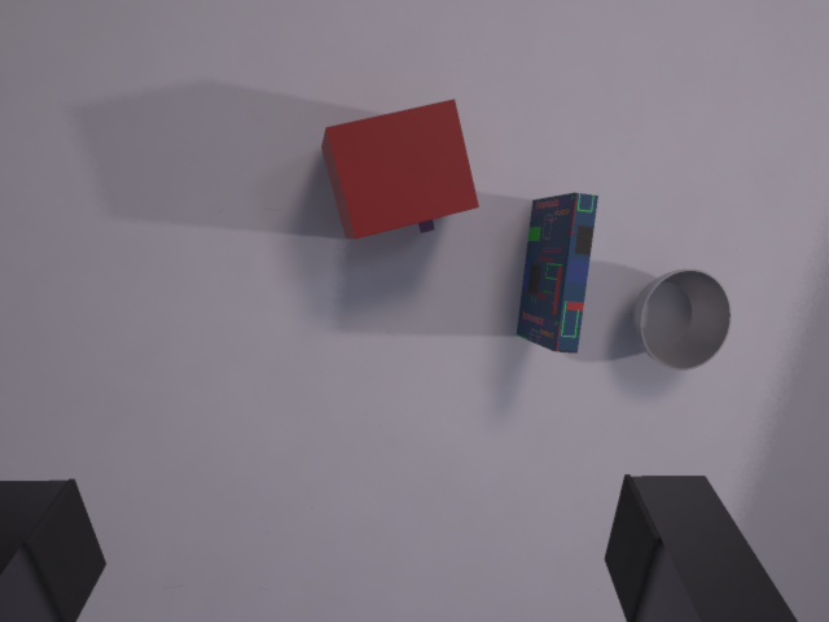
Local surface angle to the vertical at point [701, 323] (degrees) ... 26
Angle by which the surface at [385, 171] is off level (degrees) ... 0
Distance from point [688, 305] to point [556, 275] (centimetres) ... 14
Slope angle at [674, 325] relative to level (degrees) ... 0
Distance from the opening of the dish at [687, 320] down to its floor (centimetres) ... 3
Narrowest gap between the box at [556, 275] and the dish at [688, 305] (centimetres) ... 6
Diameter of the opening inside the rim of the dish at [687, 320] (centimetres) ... 7
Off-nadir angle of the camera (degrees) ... 13
